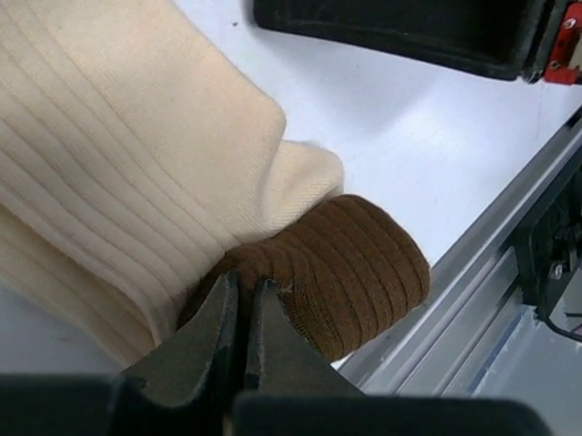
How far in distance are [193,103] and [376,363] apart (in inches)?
5.55

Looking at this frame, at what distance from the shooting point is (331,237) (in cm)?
16.4

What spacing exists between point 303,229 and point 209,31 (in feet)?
0.224

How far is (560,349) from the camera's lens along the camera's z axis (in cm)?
38.3

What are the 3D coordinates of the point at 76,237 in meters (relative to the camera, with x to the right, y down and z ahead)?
(-0.051, 0.005, 0.122)

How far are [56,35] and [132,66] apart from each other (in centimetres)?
2.1

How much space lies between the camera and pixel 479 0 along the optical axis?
0.463 ft

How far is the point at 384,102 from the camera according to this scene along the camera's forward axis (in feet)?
0.741

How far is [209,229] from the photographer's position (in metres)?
0.148

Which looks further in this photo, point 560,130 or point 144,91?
point 560,130

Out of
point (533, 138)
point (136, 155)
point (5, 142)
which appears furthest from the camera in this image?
point (533, 138)

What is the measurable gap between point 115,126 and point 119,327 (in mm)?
52

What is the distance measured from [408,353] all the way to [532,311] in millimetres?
145

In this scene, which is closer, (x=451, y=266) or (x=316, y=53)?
(x=316, y=53)

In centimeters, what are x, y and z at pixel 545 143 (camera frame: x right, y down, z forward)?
(17.6, -5.2, 36.4)

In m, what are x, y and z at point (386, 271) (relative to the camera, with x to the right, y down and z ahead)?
(0.029, 0.016, 0.159)

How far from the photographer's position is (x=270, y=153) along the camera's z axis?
165mm

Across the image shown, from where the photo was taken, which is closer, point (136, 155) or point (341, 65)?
point (136, 155)

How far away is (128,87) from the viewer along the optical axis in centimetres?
13.4

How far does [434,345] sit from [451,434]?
241mm

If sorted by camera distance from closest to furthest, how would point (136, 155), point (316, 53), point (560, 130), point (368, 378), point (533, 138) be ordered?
point (136, 155), point (316, 53), point (368, 378), point (533, 138), point (560, 130)

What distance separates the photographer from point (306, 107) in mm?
191

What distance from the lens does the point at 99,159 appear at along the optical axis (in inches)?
4.97
